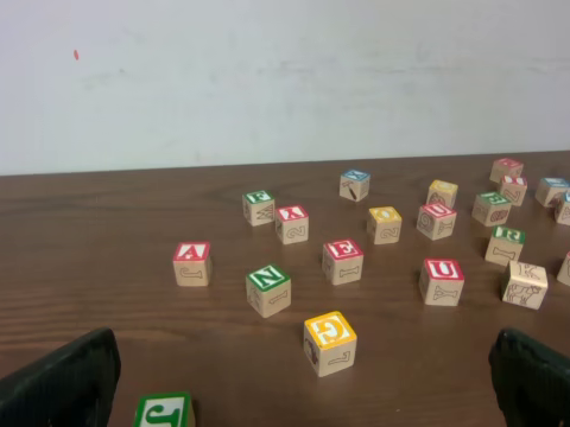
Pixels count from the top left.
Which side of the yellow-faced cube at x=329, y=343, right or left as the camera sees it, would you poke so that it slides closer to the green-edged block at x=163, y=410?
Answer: right
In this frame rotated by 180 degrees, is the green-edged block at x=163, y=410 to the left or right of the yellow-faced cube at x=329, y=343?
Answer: right
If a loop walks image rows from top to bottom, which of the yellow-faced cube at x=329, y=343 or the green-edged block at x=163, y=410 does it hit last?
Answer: the green-edged block
